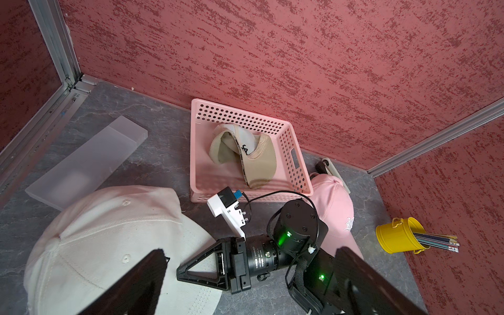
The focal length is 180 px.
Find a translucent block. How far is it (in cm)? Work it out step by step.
Position in the image: (87, 160)
Endpoints: (77, 149), (102, 182)
Size in the image = √((102 − 77)² + (182 − 149)²) = 41 px
Actual size ≈ 7.7 cm
Depth = focal length × actual size / size in the image = 180 × 7.7 / 41 = 33.8 cm
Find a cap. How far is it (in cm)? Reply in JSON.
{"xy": [103, 240], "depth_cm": 22.6}
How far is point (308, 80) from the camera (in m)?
0.505
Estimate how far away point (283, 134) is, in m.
0.635
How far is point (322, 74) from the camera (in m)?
0.489
